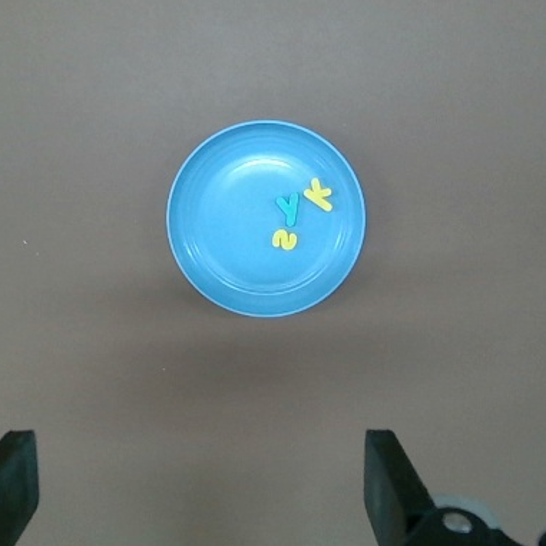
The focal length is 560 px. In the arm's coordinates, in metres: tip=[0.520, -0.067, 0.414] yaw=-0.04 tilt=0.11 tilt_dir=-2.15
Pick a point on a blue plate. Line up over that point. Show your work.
Blue plate: at (264, 240)
Where the gripper would land: (250, 221)
Error right in the picture ≈ 0.015 m
Error up in the picture ≈ -0.019 m
Picture right, in the arm's axes = (cos(yaw), sin(yaw)) = (cos(-0.04), sin(-0.04)) = (0.999, -0.040)
Picture up, in the arm's axes = (-sin(yaw), cos(yaw)) = (0.040, 0.999)
Move = error right · picture right + error up · picture up = 0.015 · (0.999, -0.040) + (-0.019) · (0.040, 0.999) = (0.014, -0.020) m
Target = tip + move = (0.520, -0.067) + (0.014, -0.020) = (0.534, -0.087) m
Distance to move = √(0.014² + (-0.020)²) = 0.024 m
Lined up before moving (within 0.02 m)? 0.024 ≥ 0.02, so no
